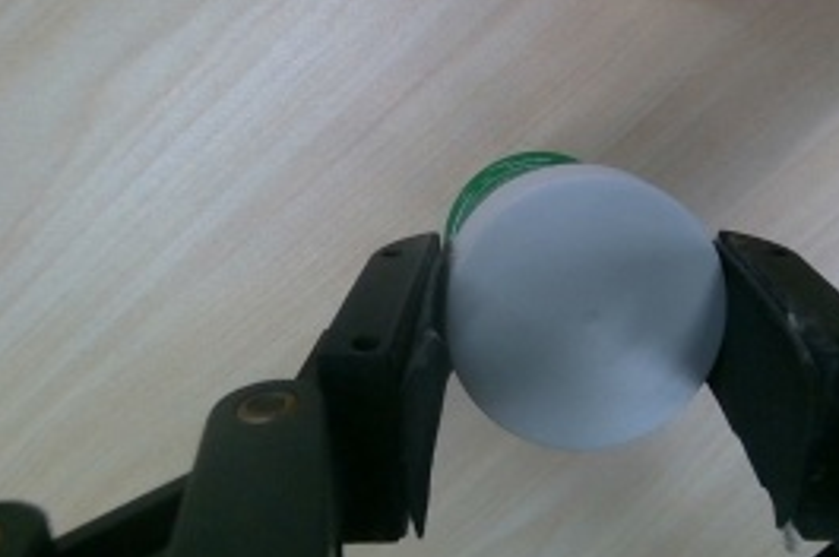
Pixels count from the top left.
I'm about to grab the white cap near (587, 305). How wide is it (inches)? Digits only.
1.5
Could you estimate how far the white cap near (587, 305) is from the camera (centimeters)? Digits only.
9.3
